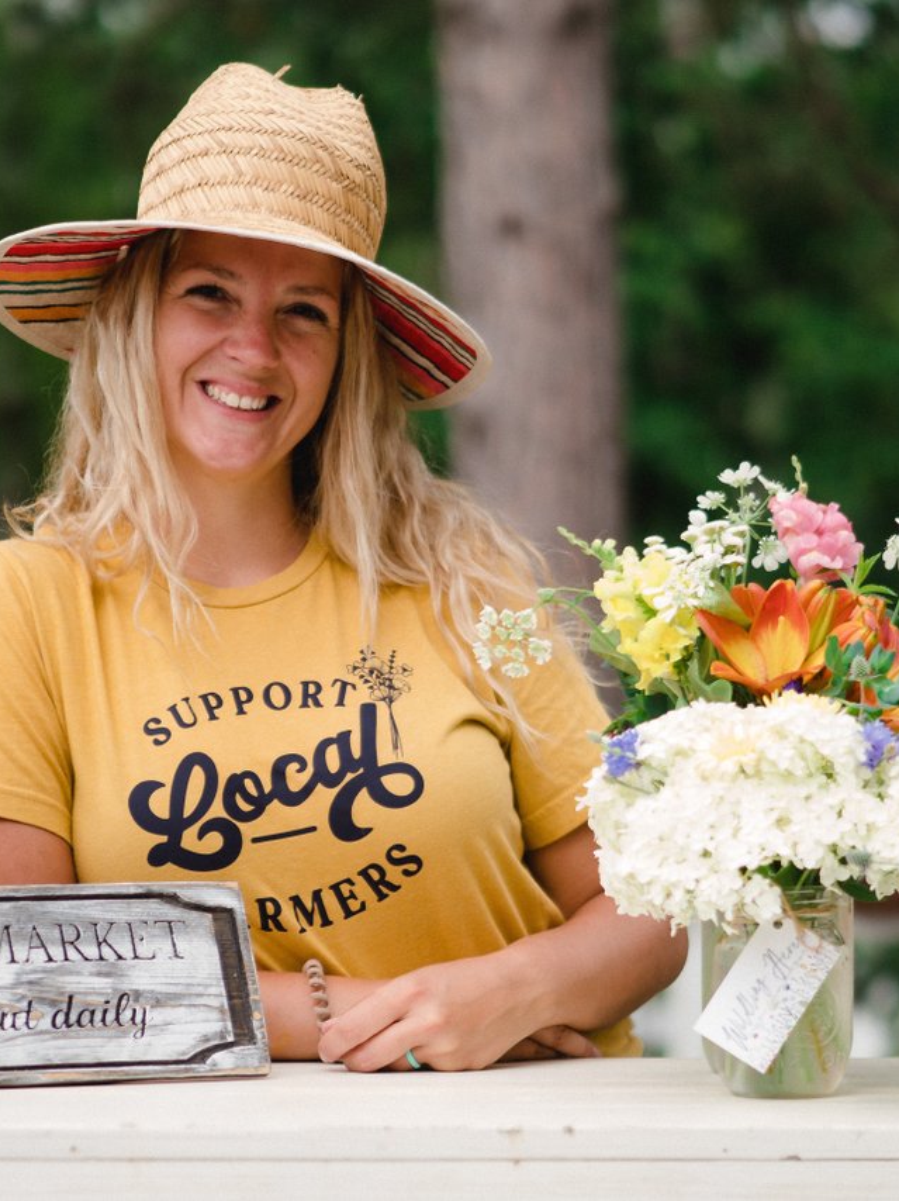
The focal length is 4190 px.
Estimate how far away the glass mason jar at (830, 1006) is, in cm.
228.8
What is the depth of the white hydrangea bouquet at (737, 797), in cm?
222.1
